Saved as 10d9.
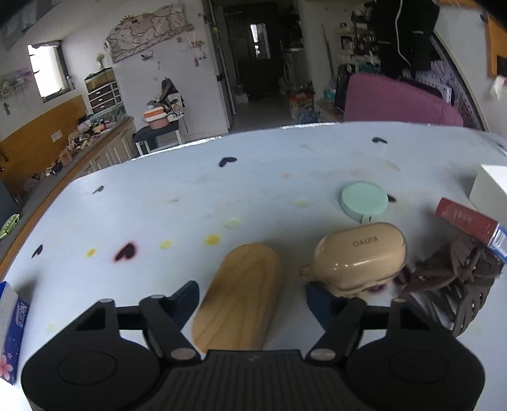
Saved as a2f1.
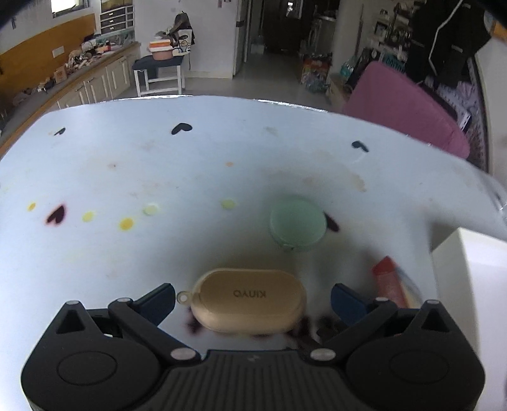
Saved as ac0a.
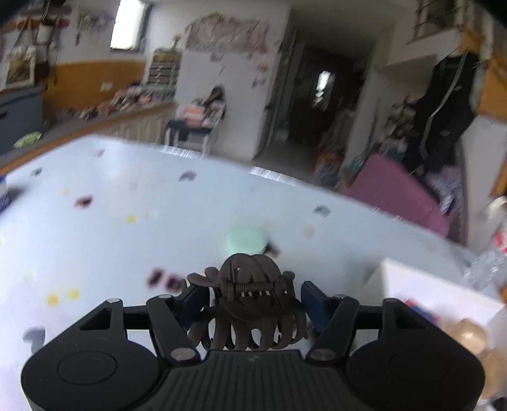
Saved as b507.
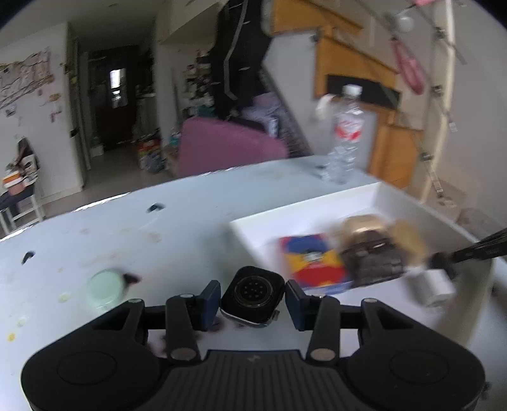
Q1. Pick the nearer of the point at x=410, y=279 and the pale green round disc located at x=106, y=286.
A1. the pale green round disc located at x=106, y=286

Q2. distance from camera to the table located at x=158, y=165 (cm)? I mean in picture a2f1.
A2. 24.6 centimeters

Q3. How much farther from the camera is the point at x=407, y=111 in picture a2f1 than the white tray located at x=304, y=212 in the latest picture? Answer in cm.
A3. 30.2 centimeters

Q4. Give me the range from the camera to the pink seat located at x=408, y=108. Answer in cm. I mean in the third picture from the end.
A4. 61.9 centimeters

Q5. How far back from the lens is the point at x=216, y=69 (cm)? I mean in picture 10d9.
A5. 209.3 centimeters

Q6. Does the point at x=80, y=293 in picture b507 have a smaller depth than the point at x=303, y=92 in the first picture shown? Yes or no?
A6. yes

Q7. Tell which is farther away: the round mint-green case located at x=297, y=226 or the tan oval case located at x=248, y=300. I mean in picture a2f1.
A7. the round mint-green case

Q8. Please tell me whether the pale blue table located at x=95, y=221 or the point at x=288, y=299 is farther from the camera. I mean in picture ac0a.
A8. the pale blue table located at x=95, y=221

